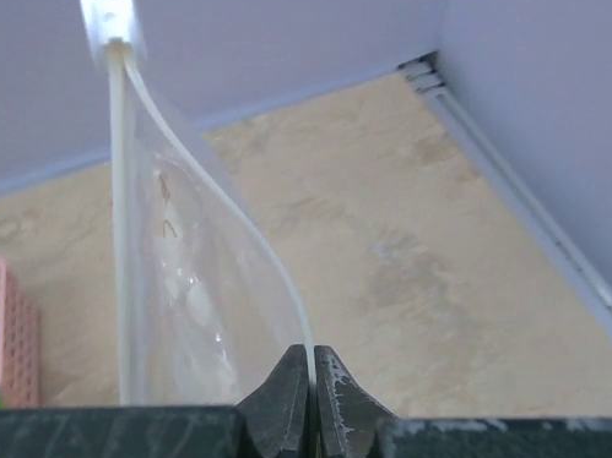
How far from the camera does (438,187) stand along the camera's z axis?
1.998 ft

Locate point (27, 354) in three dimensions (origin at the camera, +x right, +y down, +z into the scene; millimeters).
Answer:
(-253, 114, 488)

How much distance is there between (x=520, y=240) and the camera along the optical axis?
0.560 meters

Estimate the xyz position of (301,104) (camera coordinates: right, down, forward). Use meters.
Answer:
(-0.006, -0.165, 0.704)

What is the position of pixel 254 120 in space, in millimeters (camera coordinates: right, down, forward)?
(-66, -141, 692)

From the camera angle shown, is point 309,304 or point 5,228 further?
point 5,228

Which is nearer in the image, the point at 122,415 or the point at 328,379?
the point at 122,415

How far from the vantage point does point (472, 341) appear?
50.1cm

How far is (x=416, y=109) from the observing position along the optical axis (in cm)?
68.5

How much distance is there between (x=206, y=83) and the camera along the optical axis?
26.07 inches

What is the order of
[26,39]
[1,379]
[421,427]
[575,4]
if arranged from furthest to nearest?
[26,39], [575,4], [1,379], [421,427]

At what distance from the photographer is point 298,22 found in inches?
25.22

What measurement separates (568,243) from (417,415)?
0.269 metres

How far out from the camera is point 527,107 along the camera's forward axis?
60.5 cm

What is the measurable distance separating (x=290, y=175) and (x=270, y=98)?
135mm

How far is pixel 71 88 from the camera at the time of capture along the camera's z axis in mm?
603

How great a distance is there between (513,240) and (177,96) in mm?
431

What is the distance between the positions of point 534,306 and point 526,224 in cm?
10.6

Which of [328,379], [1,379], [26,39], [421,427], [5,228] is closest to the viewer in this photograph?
[421,427]

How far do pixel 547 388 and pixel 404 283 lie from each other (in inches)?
6.38

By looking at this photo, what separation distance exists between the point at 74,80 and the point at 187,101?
13.3 cm

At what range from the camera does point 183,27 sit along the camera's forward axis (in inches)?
23.43

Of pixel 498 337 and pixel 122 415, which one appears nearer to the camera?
pixel 122 415
